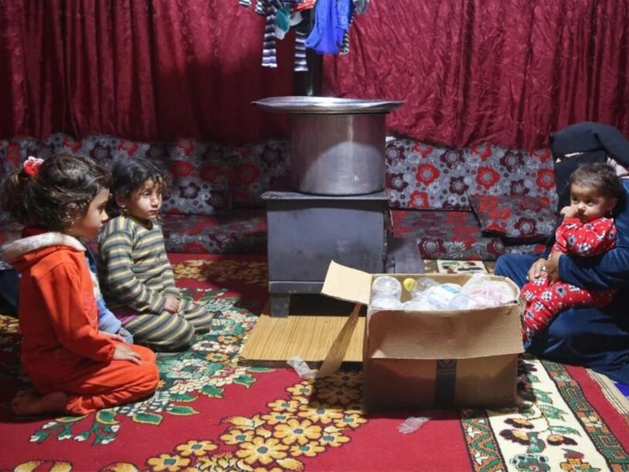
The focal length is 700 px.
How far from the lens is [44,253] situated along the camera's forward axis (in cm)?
198

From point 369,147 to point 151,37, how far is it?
206 cm

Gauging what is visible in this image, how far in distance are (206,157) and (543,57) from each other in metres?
2.05

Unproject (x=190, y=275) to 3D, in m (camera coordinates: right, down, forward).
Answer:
(-0.61, 0.20, 3.46)

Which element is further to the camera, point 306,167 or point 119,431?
point 306,167

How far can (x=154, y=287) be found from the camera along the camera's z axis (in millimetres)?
2580

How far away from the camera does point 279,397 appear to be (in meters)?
2.21

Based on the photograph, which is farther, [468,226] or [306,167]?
[468,226]

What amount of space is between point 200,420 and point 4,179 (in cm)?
251

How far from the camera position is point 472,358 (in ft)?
6.62

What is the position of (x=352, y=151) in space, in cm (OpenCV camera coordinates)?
(15, -33, 271)

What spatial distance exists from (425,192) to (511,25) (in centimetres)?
107

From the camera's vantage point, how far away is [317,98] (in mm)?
2729

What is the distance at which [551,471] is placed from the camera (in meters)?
1.78

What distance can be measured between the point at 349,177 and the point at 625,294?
110 centimetres

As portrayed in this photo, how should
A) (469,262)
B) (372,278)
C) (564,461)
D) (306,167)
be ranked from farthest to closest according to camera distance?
(469,262) → (306,167) → (372,278) → (564,461)

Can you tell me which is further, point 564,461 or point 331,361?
point 331,361

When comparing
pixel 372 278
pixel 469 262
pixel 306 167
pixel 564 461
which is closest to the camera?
pixel 564 461

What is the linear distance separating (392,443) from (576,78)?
281 cm

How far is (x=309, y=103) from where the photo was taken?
8.69ft

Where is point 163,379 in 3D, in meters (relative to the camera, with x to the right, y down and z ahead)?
(-0.50, 0.48, 2.34)

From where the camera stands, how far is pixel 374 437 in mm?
1954

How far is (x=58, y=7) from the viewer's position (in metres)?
4.18
